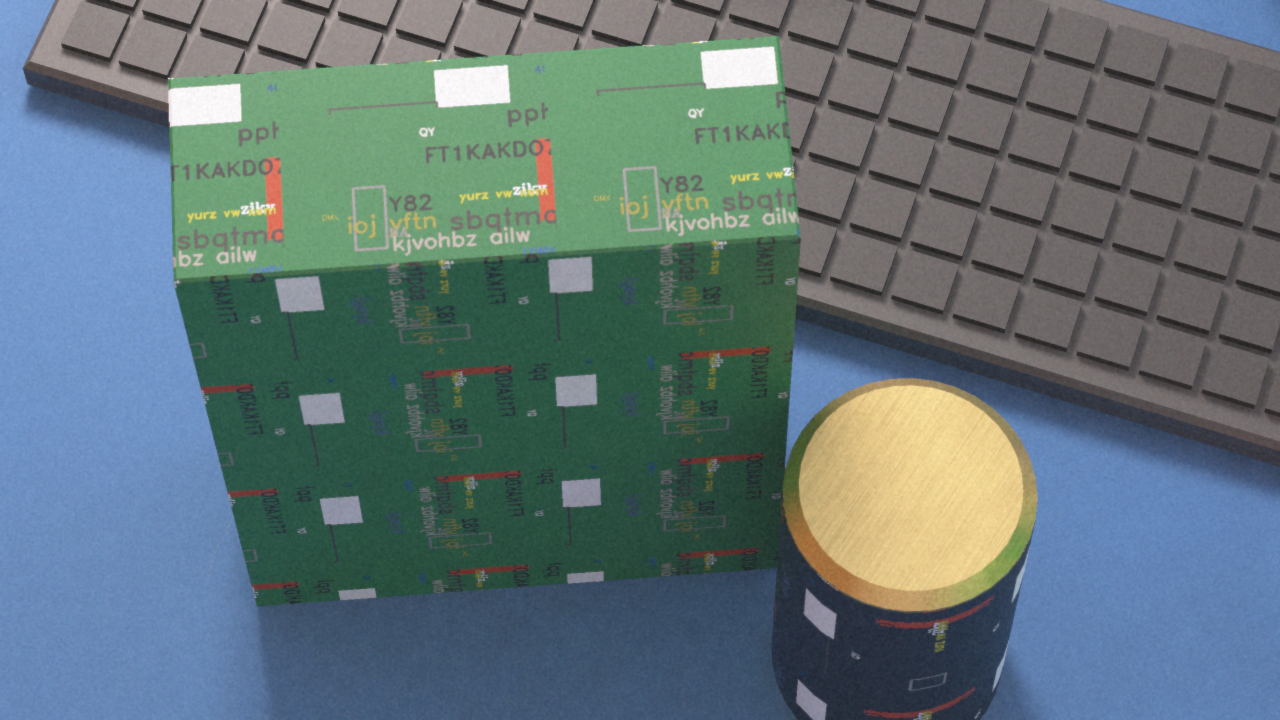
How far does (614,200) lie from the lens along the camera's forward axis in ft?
3.024

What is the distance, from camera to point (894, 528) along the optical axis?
3.208 ft

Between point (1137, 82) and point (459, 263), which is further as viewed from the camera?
point (1137, 82)

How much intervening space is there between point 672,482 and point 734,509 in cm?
2.8

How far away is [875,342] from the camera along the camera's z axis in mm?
1134

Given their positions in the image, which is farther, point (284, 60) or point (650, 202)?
point (284, 60)

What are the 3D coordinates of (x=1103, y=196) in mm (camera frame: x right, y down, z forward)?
(139, -49, 1138)

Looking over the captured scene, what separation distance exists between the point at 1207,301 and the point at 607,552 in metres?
0.195

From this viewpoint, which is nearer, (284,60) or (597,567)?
(597,567)

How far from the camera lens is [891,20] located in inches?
45.87

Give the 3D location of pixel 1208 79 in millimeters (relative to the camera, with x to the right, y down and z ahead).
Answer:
(173, -85, 1155)

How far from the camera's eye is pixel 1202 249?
3.708ft

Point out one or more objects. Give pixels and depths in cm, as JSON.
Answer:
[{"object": "box", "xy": [492, 314], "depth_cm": 94.2}]

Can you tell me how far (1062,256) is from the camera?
1130 mm

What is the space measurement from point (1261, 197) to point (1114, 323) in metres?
0.064

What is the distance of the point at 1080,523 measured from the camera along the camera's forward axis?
1111 mm

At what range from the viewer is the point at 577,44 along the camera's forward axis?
1.166 metres

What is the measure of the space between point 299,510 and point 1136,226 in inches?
10.66
